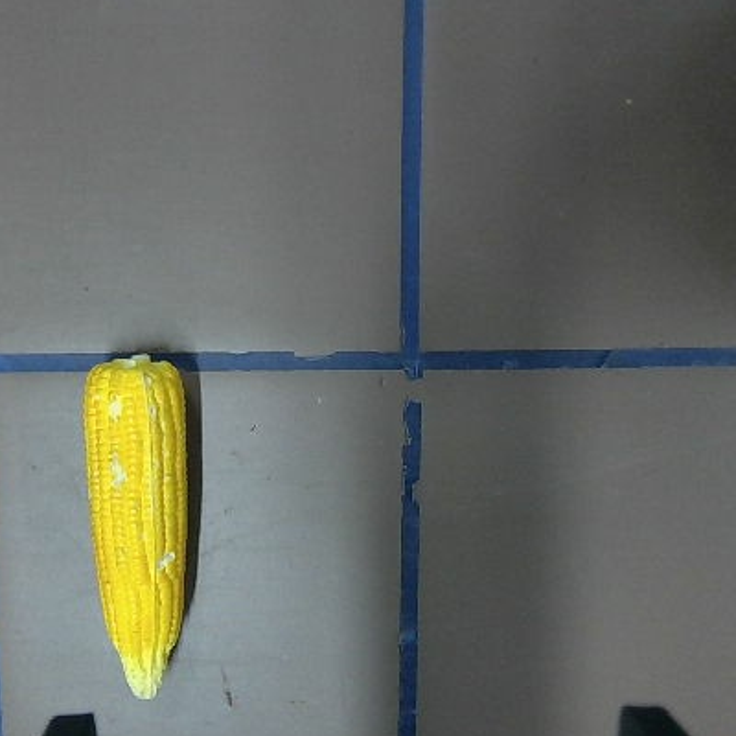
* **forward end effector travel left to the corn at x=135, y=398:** 0.264 m
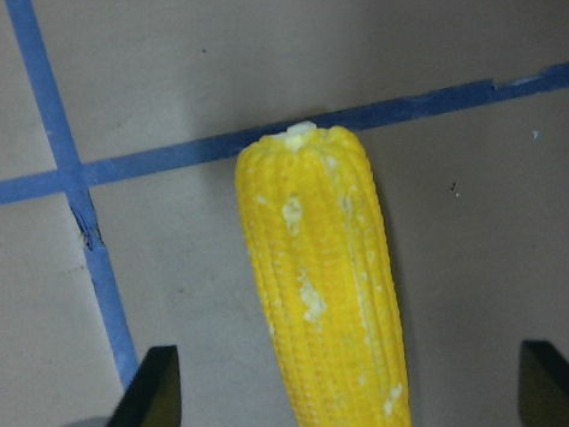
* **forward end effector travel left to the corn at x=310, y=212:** 0.026 m
